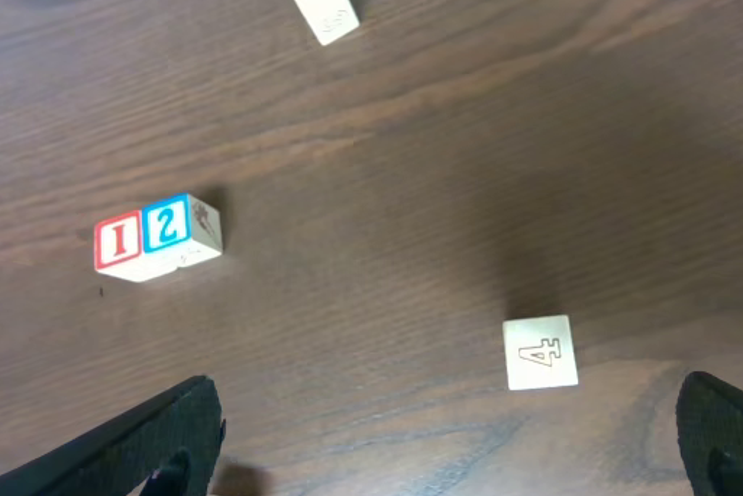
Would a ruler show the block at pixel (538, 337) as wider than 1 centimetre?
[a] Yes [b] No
[a] Yes
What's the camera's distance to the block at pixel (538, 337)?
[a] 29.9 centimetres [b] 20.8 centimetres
[b] 20.8 centimetres
